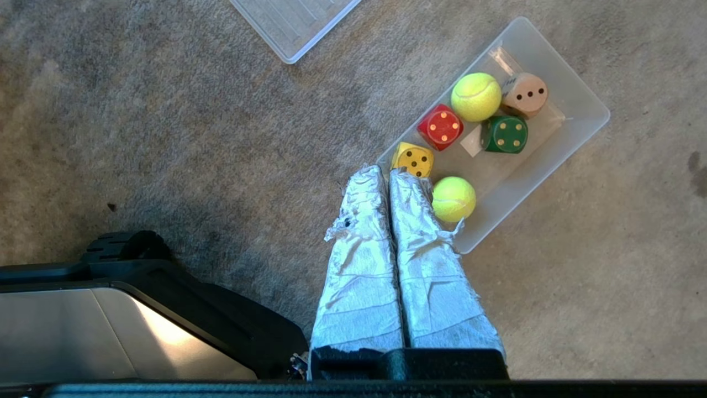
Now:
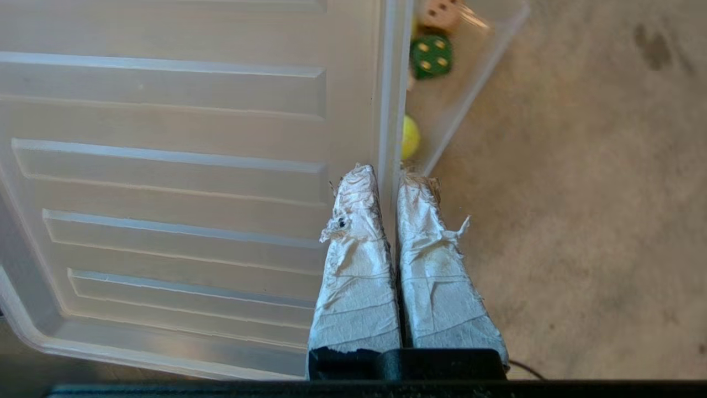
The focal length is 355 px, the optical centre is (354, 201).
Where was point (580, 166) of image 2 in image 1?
[610, 265]
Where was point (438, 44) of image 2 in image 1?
[517, 126]
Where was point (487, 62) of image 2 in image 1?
[558, 155]
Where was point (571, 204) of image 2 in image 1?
[592, 297]
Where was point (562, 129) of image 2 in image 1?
[602, 227]
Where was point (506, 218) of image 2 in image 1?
[530, 295]
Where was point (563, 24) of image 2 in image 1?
[629, 133]
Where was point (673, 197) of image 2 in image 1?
[685, 313]
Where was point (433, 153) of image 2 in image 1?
[488, 226]
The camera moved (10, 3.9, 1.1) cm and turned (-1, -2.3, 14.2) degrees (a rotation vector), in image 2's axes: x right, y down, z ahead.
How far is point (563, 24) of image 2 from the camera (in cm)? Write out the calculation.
Same point in image 1: (629, 133)
Lens distortion: small
Corrected for the turn = (629, 133) rotated by (1, 2.3, -14.2) degrees = (627, 55)
Parallax in x = 627 - 563 = 64 px
Pixels from centre = 627 - 354 = 273 px
Depth = (focal length · move right - pixels from centre · move ahead) / parallax = (355 · 10 - 273 · 1.1) / 64 = (3550 - 300.3) / 64 = 3249.7 / 64 = 50.8 cm
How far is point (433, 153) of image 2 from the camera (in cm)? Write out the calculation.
Same point in image 1: (488, 226)
Lens distortion: small
Corrected for the turn = (488, 226) rotated by (1, 2.3, -14.2) degrees = (506, 184)
Parallax in x = 506 - 433 = 73 px
Pixels from centre = 506 - 354 = 152 px
Depth = (focal length · move right - pixels from centre · move ahead) / parallax = (355 · 10 - 152 · 1.1) / 73 = (3550 - 167.2) / 73 = 3382.8 / 73 = 46.3 cm
